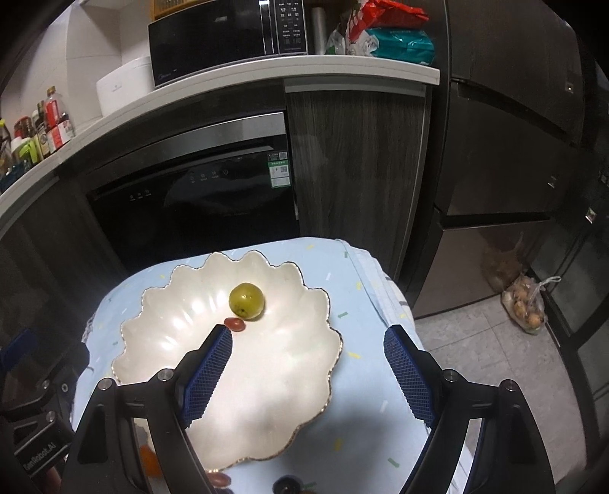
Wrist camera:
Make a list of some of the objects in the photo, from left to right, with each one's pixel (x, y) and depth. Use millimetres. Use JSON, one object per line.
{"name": "red date", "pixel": [236, 324], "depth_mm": 296}
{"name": "green round fruit", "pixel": [246, 300], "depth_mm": 292}
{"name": "white scalloped bowl", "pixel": [275, 380], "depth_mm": 250}

